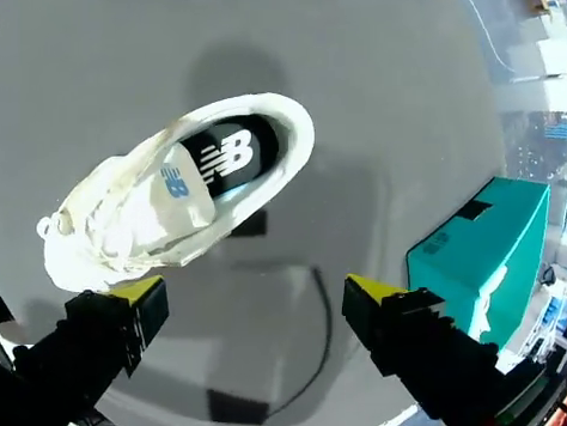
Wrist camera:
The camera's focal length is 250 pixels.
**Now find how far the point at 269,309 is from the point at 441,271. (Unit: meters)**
About 0.227 meters, straight-line.

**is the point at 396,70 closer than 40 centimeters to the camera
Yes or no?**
Yes.

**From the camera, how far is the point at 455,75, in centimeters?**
30.9 centimeters or so.

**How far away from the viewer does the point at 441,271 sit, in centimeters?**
27.8 centimeters.

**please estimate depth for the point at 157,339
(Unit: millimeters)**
The depth is 271 millimeters.

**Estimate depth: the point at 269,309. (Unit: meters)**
0.301 meters.

